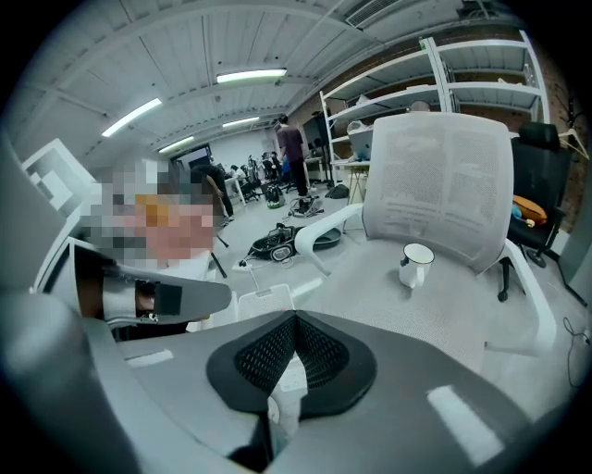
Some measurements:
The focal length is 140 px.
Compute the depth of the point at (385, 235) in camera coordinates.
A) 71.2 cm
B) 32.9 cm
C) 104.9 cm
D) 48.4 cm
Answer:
D
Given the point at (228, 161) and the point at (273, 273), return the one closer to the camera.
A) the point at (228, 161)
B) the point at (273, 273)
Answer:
B
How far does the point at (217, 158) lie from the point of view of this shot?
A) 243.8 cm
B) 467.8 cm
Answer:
B
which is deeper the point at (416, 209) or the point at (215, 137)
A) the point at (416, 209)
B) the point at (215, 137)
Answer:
B
